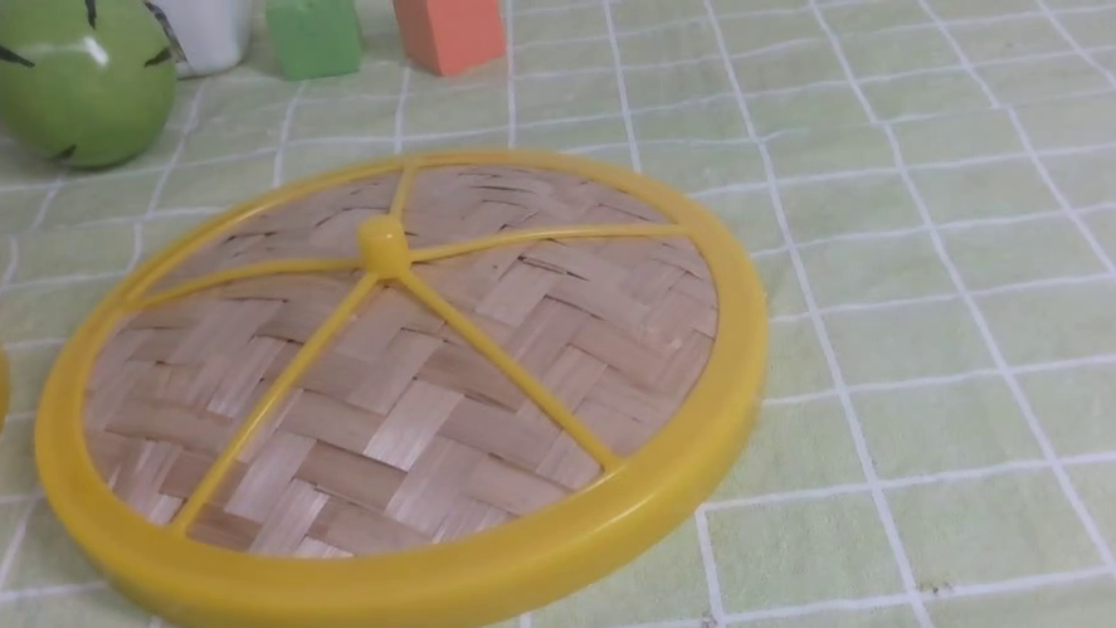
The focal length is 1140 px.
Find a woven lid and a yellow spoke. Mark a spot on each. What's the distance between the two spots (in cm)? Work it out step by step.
Woven lid: pixel (401, 360), depth ≈ 32.1 cm
Yellow spoke: pixel (340, 316), depth ≈ 33.2 cm
Gap across the image ≈ 2.4 cm
Depth gap = 33.2 - 32.1 = 1.1 cm
Straight-line distance = √(gap across the image² + depth gap²) = √(2.4² + 1.1²) = 2.6 cm
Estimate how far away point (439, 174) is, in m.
0.414
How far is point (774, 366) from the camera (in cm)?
35.4
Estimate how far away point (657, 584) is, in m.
0.295
